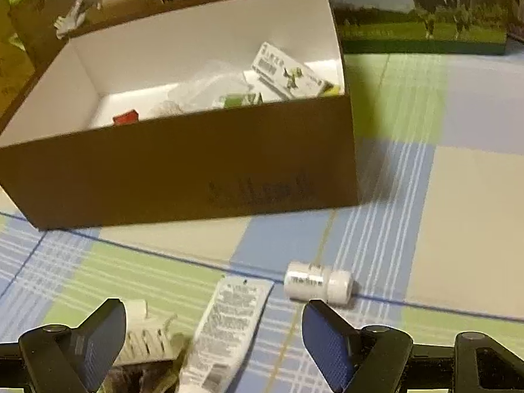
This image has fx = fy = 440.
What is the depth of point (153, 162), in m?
0.357
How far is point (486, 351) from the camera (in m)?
0.076
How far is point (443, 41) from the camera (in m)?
0.462
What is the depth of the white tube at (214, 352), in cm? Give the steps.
True size ≈ 4.1 cm
Endpoints: (190, 343), (243, 364)
Size in the image = √((243 - 190)² + (364 - 343)²) = 57 px
Distance = focal length · true size / size in the image = 440 · 4.1 / 57 = 31.6 cm
